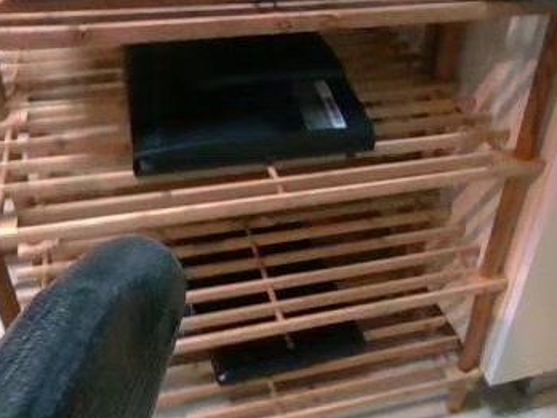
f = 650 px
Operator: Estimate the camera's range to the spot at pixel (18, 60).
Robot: 892mm.
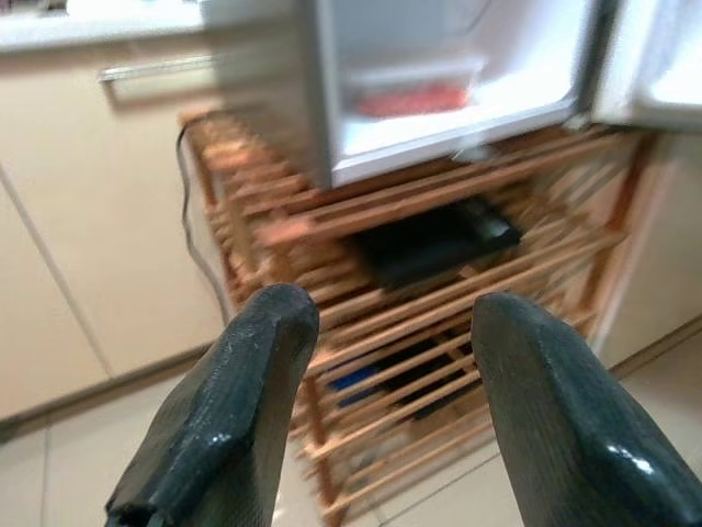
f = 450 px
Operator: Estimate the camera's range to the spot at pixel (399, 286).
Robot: 644mm.
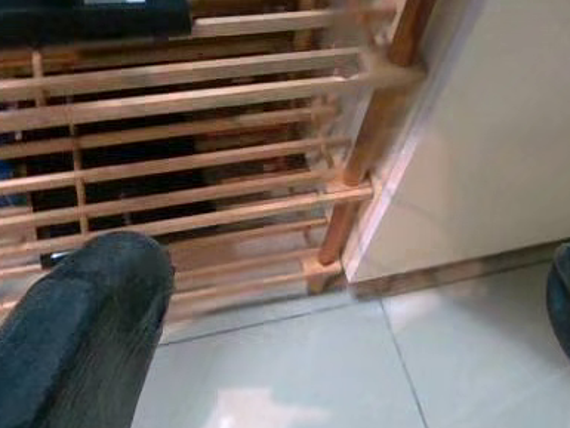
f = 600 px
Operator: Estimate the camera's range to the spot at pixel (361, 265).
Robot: 779mm.
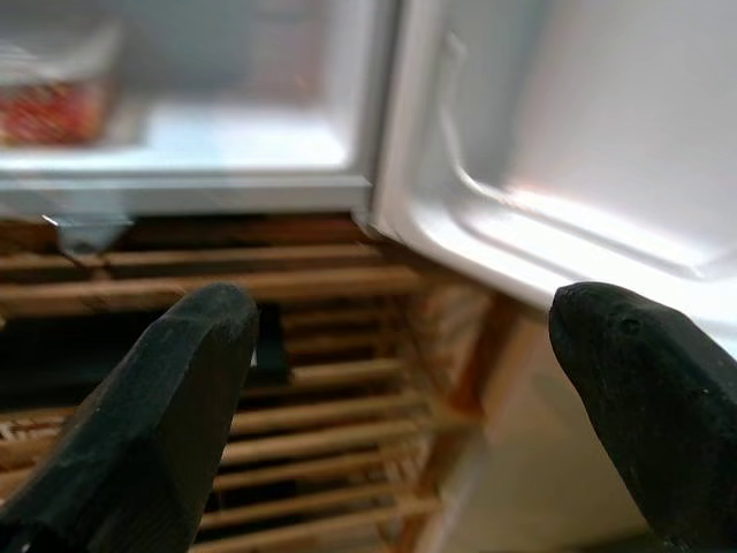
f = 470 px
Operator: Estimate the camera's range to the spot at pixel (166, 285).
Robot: 265mm.
